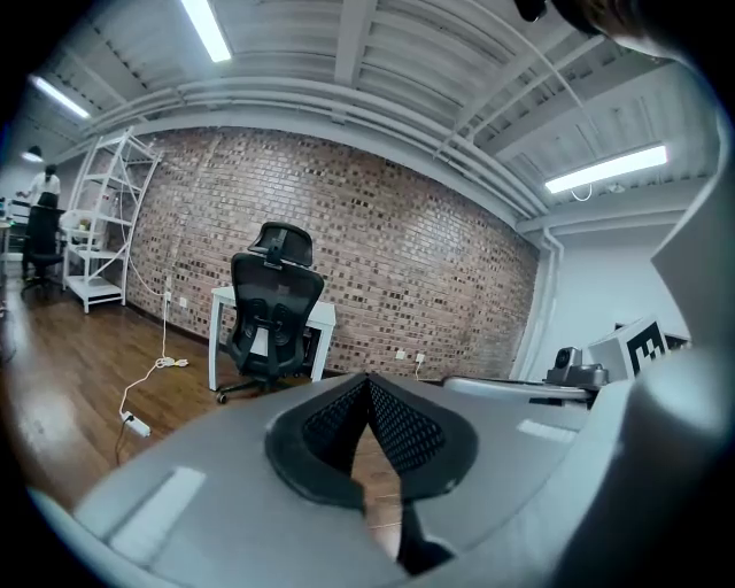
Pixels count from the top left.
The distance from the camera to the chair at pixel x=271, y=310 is 3.0 feet.
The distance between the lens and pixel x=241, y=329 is 2.9 feet.
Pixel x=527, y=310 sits 7.2 feet from the camera.
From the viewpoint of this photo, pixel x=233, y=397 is 3.0 feet away.
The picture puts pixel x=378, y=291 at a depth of 5.5 feet.
